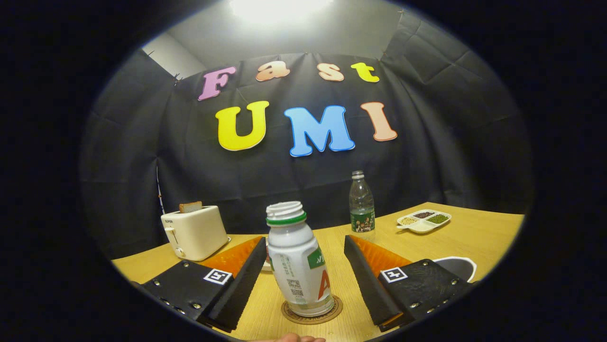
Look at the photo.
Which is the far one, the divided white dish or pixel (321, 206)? Looking at the divided white dish and pixel (321, 206), the one further back is pixel (321, 206).
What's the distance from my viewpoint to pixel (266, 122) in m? Relative to the camera, pixel (266, 122) sits at a depth of 0.686 meters.
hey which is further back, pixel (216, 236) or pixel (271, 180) In terms of distance to the camera, between pixel (216, 236) and pixel (271, 180) the larger belongs to pixel (271, 180).
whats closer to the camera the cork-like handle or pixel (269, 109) This photo doesn't show any cork-like handle.
